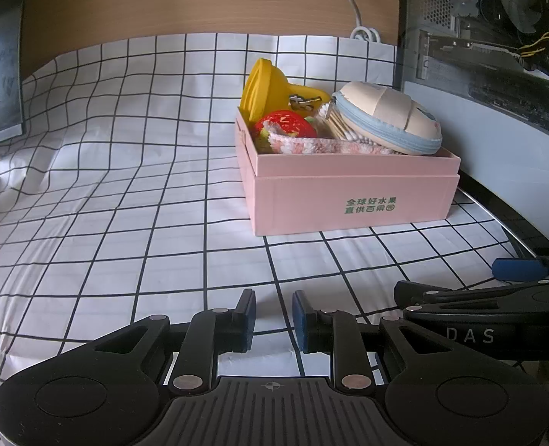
- How far away from the viewer does the spot at (277, 347) sit?
Options: 262 mm | 46 mm | 146 mm | 82 mm
- 146 mm
- closer to camera: the spot at (401, 171) or the spot at (175, 25)?
Options: the spot at (175, 25) | the spot at (401, 171)
- the spot at (401, 171)
- Which is more close to camera, the spot at (91, 162) or the spot at (326, 263)?
Options: the spot at (326, 263) | the spot at (91, 162)
- the spot at (326, 263)
- As seen in the photo, which lies farther from the camera: the spot at (354, 122) or the spot at (96, 127)?
Options: the spot at (96, 127) | the spot at (354, 122)
- the spot at (96, 127)
- How far is the spot at (354, 122) from the spot at (277, 347)?
Options: 171 mm | 349 mm
- 171 mm
